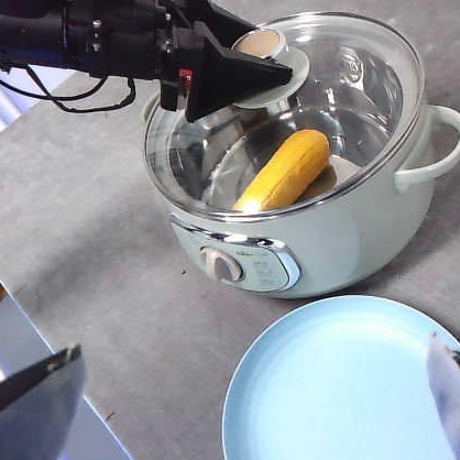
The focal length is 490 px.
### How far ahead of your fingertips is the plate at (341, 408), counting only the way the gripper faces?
21.1 cm.

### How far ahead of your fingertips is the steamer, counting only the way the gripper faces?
24.5 cm.

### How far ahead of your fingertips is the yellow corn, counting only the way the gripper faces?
32.8 cm.

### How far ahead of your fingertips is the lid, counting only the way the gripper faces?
37.3 cm.

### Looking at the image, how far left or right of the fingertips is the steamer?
6.2 cm right.

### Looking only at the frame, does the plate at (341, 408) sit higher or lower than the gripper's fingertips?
Lower.

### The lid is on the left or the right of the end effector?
Right.

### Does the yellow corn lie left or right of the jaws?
Right.

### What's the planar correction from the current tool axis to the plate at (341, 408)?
6.5 cm right / 17.9 cm down.

